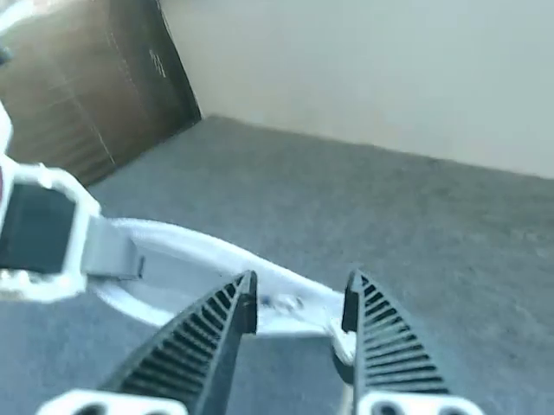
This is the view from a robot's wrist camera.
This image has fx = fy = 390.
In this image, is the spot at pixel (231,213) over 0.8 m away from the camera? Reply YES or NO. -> NO
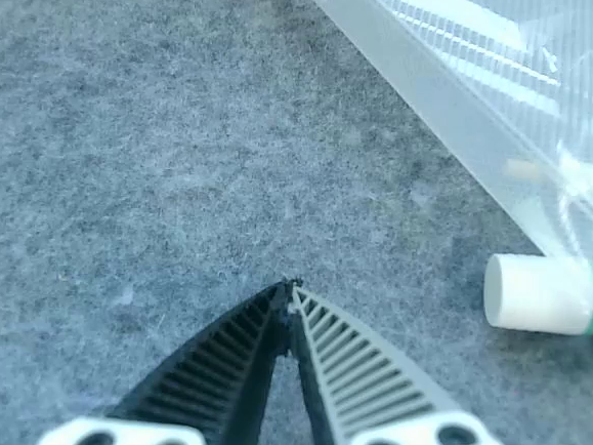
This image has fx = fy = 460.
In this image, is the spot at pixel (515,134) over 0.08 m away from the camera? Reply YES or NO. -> YES
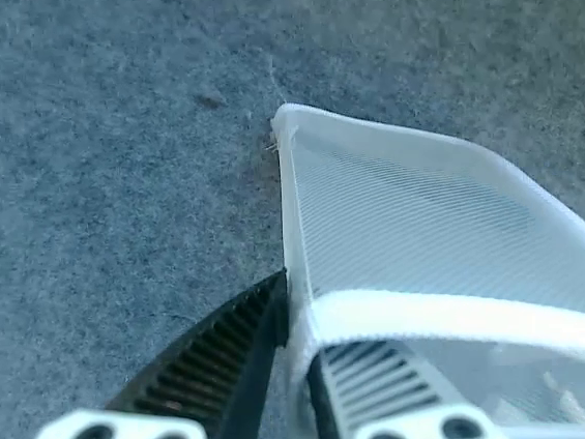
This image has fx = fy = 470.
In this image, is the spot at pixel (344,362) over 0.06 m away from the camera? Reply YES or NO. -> YES
